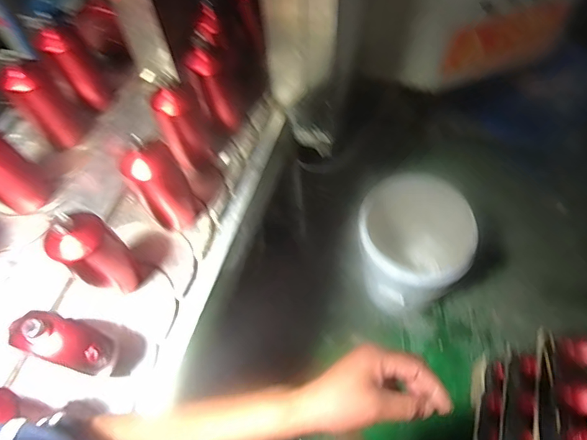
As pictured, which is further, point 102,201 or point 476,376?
point 476,376

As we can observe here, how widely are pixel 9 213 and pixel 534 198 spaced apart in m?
1.426

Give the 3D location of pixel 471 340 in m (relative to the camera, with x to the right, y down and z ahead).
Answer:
(0.528, 0.358, 1.316)

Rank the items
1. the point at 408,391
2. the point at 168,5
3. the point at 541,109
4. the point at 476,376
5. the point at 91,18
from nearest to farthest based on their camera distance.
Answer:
the point at 408,391, the point at 168,5, the point at 91,18, the point at 476,376, the point at 541,109

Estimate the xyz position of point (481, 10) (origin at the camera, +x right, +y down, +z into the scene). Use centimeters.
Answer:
(39.2, -43.7, 90.1)

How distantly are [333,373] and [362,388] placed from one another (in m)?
0.028

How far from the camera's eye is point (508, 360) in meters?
1.050

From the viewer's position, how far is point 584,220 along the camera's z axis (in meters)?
1.394

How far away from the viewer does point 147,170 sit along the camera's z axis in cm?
71.3

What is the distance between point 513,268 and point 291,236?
738mm

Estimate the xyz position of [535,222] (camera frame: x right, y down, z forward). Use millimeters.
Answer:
(818, 8, 1457)

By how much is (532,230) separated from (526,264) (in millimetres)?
117

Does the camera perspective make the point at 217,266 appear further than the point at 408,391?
Yes

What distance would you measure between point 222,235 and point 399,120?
88.1cm

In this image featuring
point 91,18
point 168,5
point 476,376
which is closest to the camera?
point 168,5

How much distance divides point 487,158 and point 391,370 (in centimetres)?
129.0

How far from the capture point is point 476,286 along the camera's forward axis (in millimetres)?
1450

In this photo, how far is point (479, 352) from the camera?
4.244 feet

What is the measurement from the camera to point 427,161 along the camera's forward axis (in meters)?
1.547

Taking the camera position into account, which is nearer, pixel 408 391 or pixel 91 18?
pixel 408 391

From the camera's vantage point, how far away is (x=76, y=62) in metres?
0.893

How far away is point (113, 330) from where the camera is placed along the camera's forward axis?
751mm

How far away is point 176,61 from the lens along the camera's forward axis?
97.8cm
